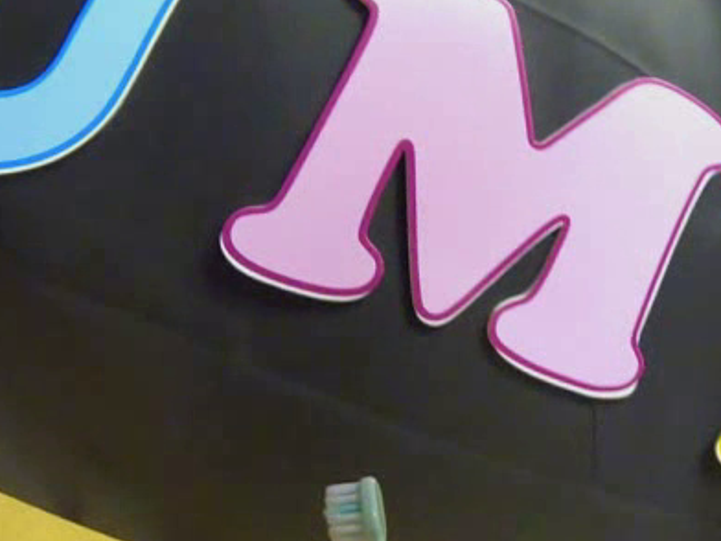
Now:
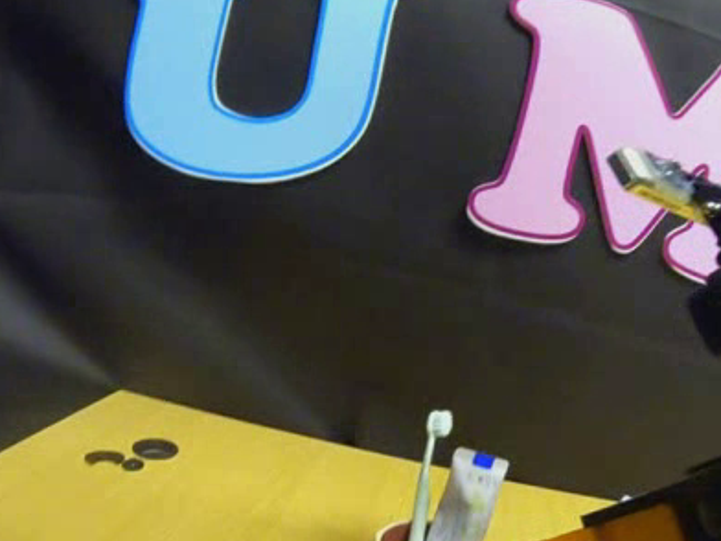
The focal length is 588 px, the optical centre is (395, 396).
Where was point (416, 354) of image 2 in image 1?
[144, 424]
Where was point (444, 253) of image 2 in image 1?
[188, 295]
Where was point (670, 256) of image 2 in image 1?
[497, 336]
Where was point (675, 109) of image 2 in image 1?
[541, 136]
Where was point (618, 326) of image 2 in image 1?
[412, 424]
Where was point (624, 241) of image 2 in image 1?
[435, 309]
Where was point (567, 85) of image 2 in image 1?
[396, 83]
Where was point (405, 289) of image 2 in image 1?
[130, 337]
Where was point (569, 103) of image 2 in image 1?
[393, 108]
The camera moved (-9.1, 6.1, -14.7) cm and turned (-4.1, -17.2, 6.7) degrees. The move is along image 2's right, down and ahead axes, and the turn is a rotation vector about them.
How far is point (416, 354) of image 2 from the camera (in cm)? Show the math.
In image 1: (144, 424)
Lens distortion: too large to triangulate
Estimated depth ≈ 65.6 cm
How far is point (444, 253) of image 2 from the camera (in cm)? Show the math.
In image 1: (188, 295)
Lens distortion: too large to triangulate
Estimated depth ≈ 58.9 cm
